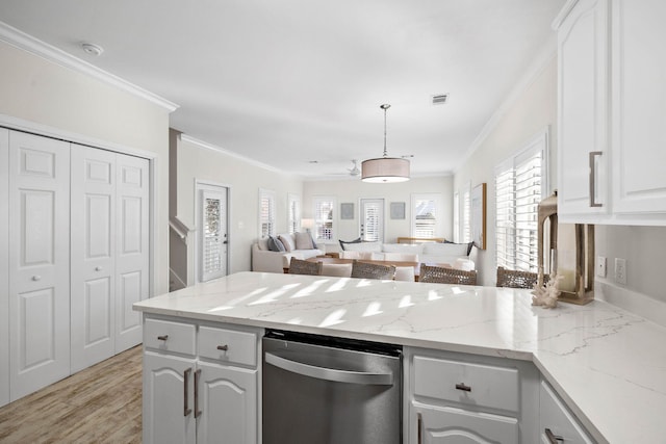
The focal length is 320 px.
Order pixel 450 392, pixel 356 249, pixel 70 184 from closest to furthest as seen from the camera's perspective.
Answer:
pixel 450 392 → pixel 70 184 → pixel 356 249

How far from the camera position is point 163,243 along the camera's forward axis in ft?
11.3

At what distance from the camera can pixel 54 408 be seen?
7.23 ft

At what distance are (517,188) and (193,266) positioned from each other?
4628mm

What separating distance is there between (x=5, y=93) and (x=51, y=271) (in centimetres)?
130

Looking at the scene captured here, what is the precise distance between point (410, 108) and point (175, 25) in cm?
247

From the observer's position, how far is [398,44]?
2.34m

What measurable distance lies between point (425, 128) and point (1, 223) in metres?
4.41

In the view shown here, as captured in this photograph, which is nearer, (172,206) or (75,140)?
(75,140)

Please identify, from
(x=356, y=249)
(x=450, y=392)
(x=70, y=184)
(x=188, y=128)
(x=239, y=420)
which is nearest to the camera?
(x=450, y=392)

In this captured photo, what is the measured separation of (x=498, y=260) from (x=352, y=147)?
9.85 ft

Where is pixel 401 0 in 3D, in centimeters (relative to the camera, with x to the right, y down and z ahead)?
(40, -130, 188)

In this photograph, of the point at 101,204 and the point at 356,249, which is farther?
the point at 356,249

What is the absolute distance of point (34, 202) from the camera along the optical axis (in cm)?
236

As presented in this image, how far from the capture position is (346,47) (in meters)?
2.38

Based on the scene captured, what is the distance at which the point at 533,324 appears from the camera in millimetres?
1311

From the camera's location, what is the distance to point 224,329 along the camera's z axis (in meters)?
1.43

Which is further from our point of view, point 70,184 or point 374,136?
point 374,136

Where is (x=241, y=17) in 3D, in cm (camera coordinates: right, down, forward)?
(-58, -131, 204)

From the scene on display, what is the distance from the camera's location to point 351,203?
9086mm

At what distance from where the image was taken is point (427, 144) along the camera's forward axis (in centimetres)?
534

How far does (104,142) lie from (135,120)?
1.48 ft

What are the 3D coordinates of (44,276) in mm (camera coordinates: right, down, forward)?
(-2192, 411, 2428)
